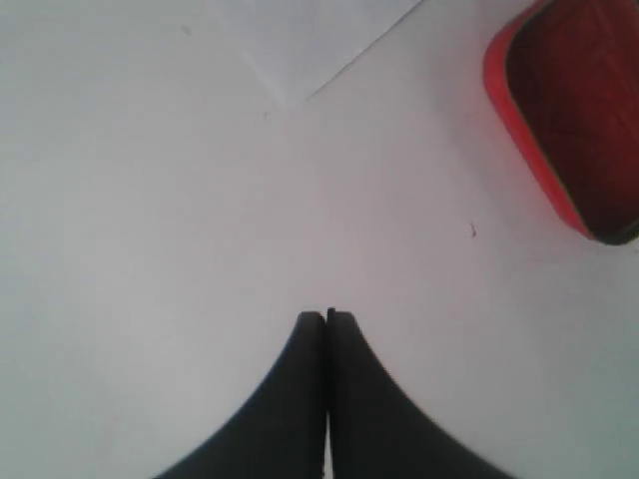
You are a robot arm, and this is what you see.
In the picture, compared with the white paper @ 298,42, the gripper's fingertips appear lower.
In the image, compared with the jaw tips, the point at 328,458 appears lower.
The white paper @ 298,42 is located 16.2 centimeters from the end effector's fingertips.
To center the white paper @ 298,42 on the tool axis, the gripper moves 1.1 centimeters to the left and 6.8 centimeters up.
